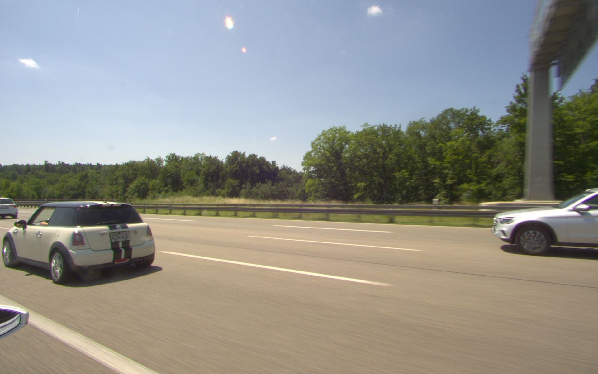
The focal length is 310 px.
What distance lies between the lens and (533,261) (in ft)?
23.2

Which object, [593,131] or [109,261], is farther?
[593,131]

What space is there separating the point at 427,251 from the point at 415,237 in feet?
10.3

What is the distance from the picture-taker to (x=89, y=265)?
15.5 ft

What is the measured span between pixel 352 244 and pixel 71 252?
708 cm

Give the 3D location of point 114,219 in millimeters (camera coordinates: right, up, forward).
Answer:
(-2965, -417, 4898)

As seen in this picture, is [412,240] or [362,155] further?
[362,155]

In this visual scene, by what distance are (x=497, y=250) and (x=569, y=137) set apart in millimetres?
45122

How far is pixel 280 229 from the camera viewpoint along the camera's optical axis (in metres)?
14.2

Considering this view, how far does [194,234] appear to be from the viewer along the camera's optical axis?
12066 millimetres

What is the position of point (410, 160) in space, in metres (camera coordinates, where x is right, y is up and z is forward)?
(20.04, 5.59, 54.86)

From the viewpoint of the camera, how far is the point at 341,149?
6038 centimetres

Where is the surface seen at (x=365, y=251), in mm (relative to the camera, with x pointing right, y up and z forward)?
(1802, -1536, 8376)

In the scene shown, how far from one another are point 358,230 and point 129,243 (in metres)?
10.0

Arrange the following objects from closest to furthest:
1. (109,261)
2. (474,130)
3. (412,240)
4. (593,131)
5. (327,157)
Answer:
(109,261) < (412,240) < (593,131) < (474,130) < (327,157)

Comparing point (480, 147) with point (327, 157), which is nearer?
point (480, 147)

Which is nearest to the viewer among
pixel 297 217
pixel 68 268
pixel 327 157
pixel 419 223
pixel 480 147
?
pixel 68 268

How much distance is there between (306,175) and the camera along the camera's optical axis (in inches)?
2645

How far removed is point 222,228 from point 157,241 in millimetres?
9241

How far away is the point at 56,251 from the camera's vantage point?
5379mm

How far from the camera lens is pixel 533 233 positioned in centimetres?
771

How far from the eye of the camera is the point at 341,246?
30.4ft

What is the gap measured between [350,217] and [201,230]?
35.0 ft
